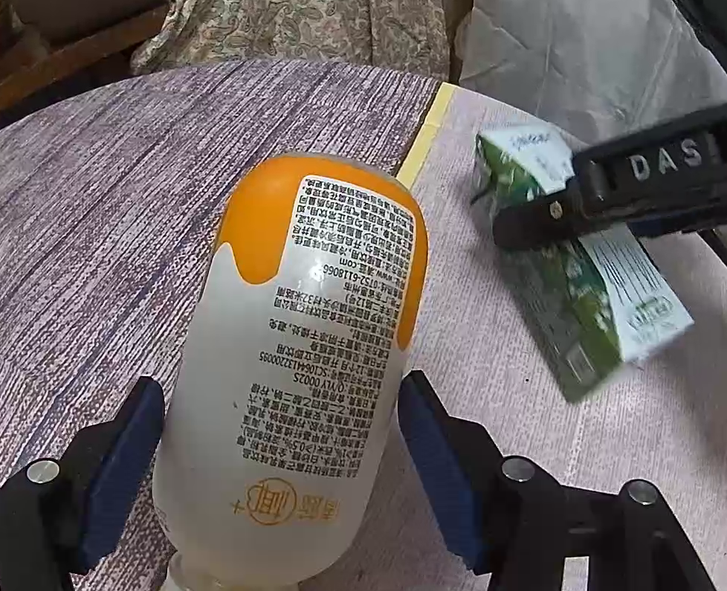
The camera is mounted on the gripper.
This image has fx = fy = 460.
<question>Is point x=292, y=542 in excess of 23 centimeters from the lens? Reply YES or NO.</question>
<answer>NO</answer>
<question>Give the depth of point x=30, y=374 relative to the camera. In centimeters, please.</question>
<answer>17.2 centimeters</answer>
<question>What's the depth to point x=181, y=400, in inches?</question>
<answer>4.1 inches</answer>
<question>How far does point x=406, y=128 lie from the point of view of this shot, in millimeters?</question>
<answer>275 millimeters</answer>
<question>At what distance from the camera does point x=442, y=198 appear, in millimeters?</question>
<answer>240 millimeters</answer>
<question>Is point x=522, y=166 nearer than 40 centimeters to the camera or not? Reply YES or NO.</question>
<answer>YES</answer>
